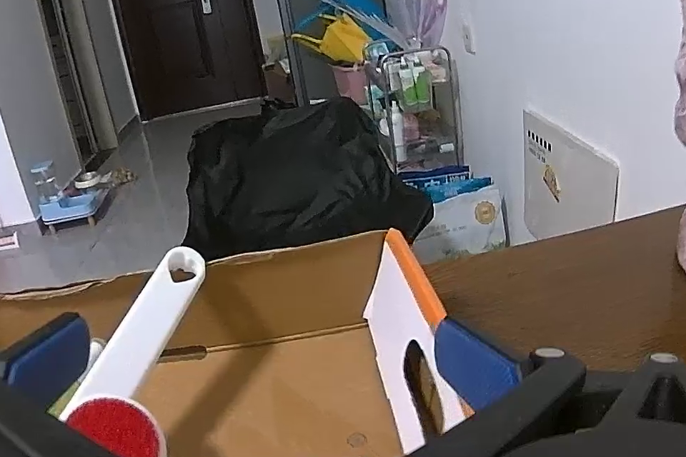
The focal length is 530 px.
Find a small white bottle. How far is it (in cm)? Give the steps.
Pixel: (395, 111)
Opposite edges: (395, 100), (400, 164)
Size in pixels = √((400 - 395)² + (164 - 100)²) = 64 px
Real size ≈ 22.6 cm
Depth = focal length · real size / size in pixels = 530 · 22.6 / 64 = 187.2 cm
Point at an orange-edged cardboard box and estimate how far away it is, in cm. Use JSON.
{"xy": [296, 356], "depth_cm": 33.2}
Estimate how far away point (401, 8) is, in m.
2.286
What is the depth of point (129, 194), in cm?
295.2
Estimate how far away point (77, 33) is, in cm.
359.6
